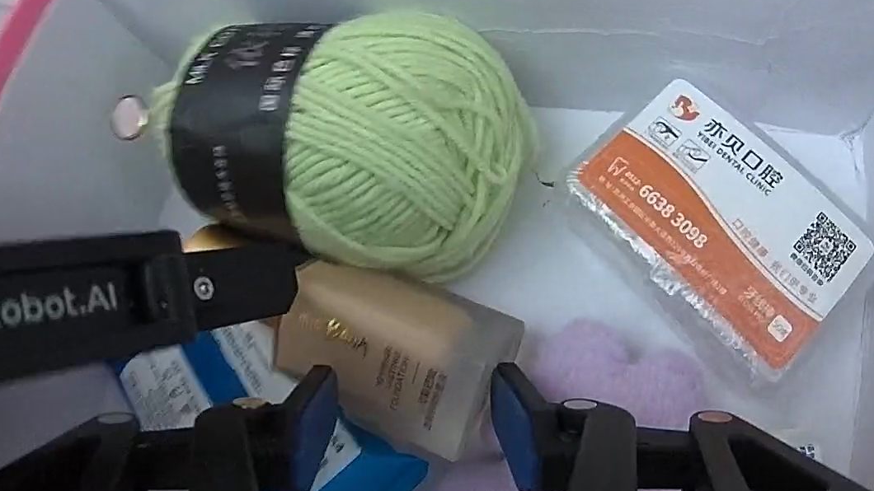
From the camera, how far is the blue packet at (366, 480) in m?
0.162m

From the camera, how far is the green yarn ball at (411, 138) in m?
0.153m

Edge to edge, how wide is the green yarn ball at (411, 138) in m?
0.068m

